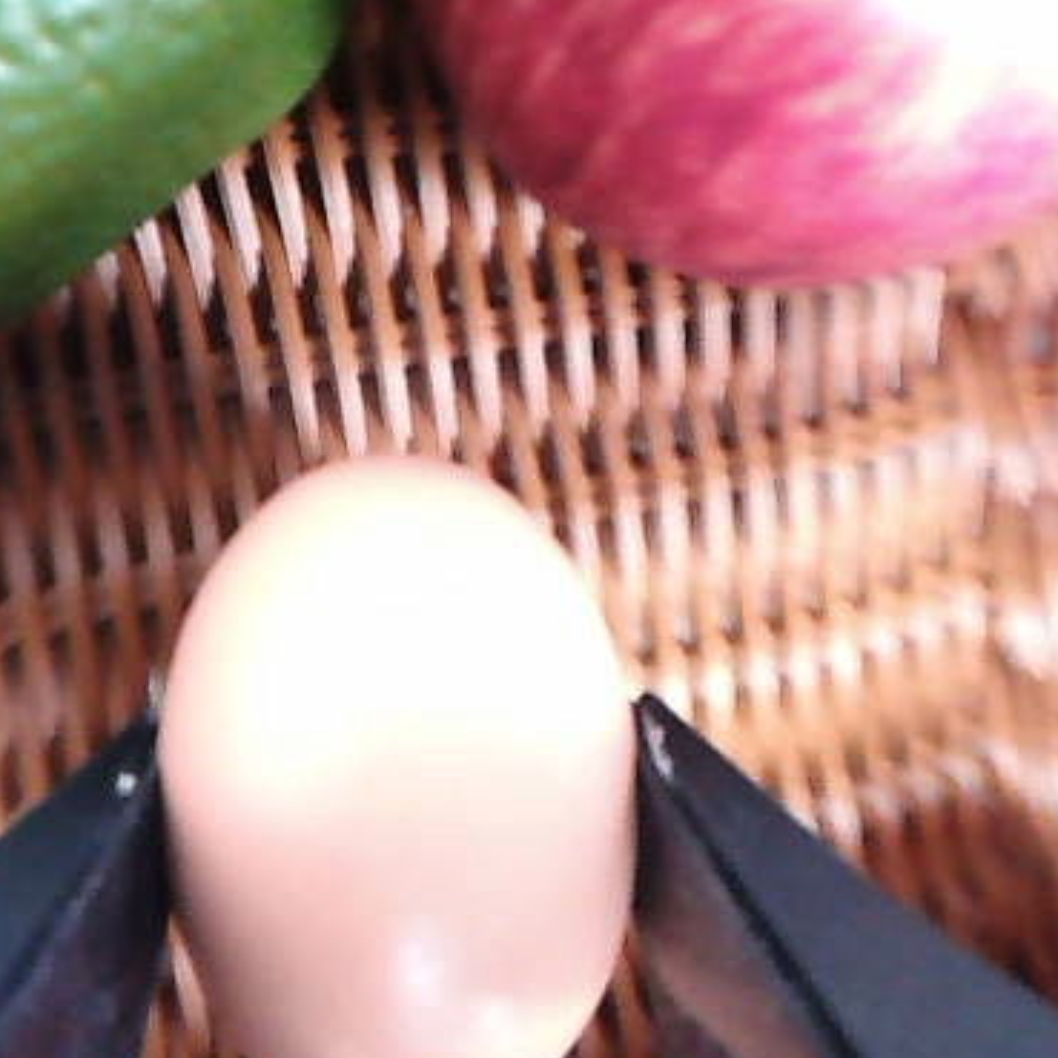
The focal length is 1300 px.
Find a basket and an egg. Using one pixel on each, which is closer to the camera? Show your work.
Basket: at (939, 534), depth ≈ 15.6 cm
Egg: at (397, 746), depth ≈ 10.2 cm
Depths: 10.2 < 15.6
Closer to the camera: egg
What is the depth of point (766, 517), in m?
0.153
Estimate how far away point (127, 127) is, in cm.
10.0
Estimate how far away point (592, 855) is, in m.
0.105
